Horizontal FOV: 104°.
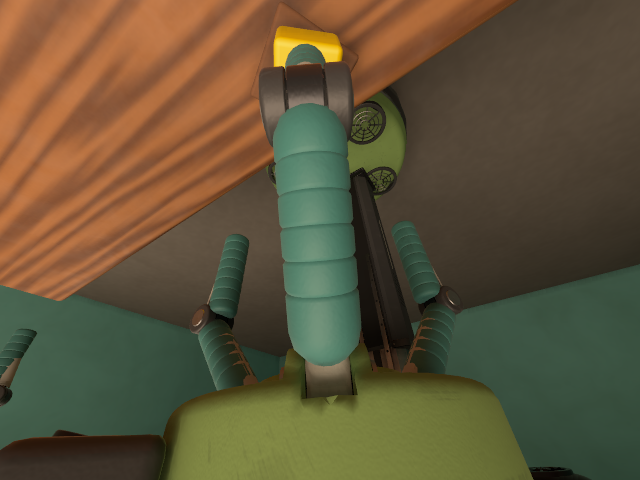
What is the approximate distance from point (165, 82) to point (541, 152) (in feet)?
5.159

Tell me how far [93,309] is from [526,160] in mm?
3133

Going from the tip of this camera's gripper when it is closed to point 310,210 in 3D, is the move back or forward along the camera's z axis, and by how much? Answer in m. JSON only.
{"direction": "back", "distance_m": 0.090}

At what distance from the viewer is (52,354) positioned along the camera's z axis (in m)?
1.755

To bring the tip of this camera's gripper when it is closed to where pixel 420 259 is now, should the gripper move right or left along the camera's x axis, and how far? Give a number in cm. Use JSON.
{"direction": "right", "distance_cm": 5.3}

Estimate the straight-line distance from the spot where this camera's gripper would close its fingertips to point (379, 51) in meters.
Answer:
0.229

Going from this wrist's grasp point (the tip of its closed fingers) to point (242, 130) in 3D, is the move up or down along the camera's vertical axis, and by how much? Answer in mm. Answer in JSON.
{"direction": "up", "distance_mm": 117}

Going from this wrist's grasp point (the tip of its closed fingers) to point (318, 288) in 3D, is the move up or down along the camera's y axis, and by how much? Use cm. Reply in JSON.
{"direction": "down", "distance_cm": 3.1}

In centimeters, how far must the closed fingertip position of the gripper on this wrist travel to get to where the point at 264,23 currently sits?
22.2

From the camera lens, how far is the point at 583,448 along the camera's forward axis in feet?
5.855

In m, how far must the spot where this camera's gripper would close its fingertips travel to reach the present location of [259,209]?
1.315

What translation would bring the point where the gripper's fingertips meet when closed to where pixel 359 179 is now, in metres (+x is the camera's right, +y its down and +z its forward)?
(0.148, -0.202, 0.799)

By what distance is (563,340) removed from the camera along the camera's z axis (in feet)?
6.960

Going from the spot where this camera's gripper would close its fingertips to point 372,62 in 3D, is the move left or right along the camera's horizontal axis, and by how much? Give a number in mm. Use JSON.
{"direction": "right", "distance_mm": 58}

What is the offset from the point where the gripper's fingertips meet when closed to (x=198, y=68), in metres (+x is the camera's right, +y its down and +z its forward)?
(-0.127, -0.159, 0.135)

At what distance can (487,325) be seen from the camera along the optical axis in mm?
2467

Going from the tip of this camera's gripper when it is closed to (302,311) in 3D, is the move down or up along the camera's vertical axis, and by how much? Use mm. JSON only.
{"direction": "down", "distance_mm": 35}

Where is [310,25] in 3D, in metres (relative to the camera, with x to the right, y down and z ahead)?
(-0.009, -0.204, 0.238)

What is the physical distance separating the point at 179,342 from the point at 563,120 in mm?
3252

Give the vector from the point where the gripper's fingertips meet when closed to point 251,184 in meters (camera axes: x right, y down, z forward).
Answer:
(-0.343, -0.257, 1.130)
